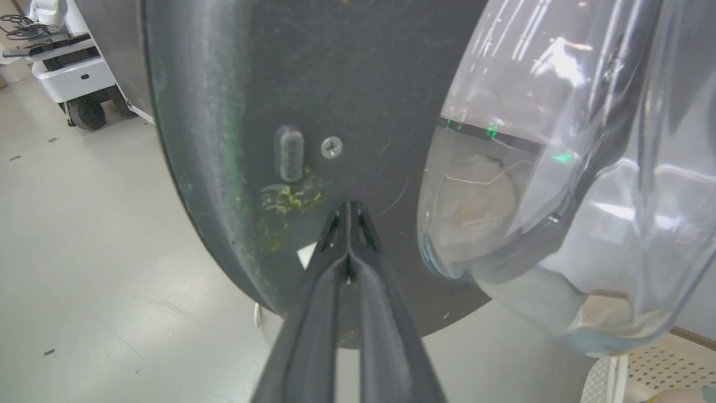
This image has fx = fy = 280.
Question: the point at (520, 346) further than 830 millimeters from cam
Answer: No.

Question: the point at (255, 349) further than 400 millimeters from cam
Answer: Yes.

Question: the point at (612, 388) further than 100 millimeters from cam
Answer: Yes.

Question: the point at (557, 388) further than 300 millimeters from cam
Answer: Yes.

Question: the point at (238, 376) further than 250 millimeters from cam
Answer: Yes.

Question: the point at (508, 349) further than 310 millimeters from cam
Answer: Yes.

